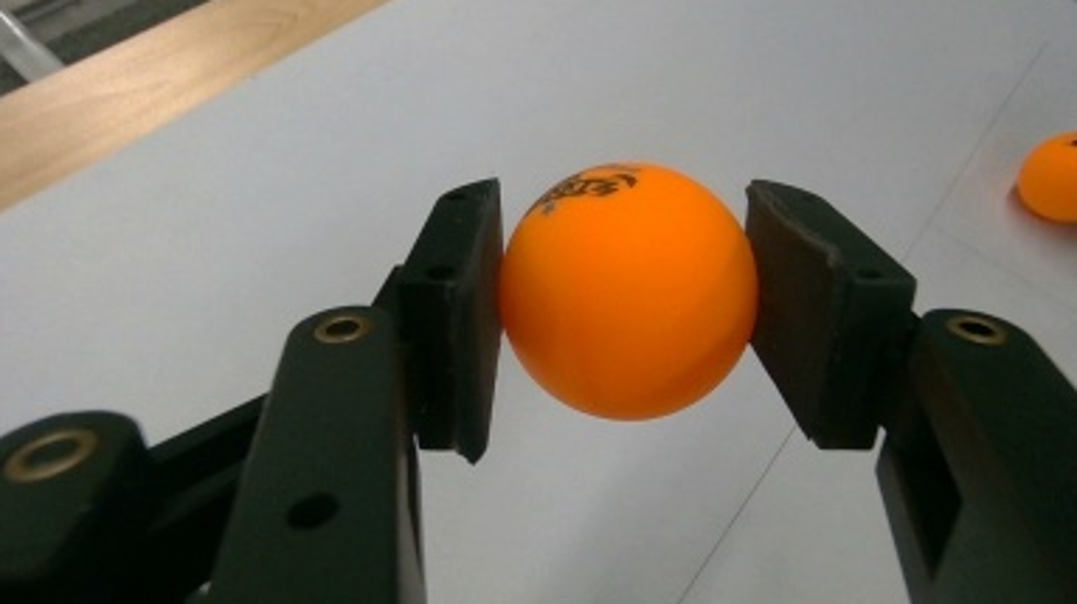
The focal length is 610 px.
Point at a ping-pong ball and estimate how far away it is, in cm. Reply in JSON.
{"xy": [628, 282], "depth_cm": 9.5}
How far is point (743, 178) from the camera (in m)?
0.29
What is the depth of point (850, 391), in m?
0.09
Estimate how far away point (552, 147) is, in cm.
29.1
